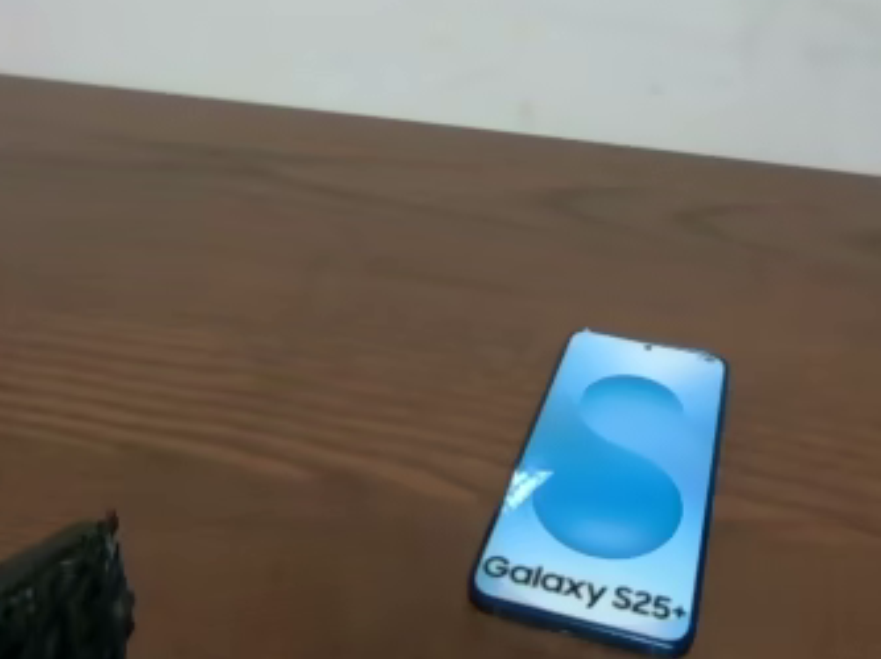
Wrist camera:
How far away from the viewer does the phone located at 589,562 sit? Answer in a sentence. -> From the viewpoint of this photo, the phone located at 589,562 is 29.1 cm away.
Does the phone located at 589,562 measure less than 9 cm from side to side? True or false? -> True
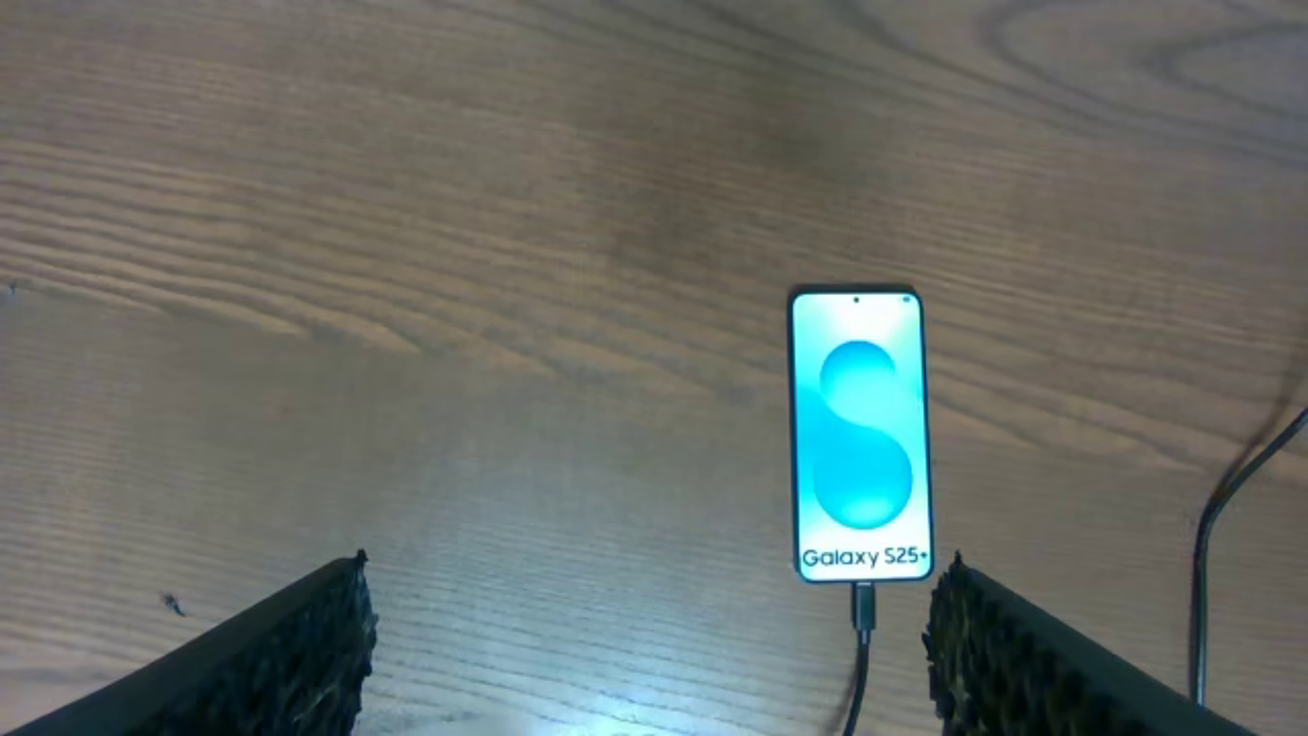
How far away from the viewer does the phone located at 861,428 sit? Answer in a sentence. -> From the viewpoint of this photo, the phone located at 861,428 is 36.1 cm away.
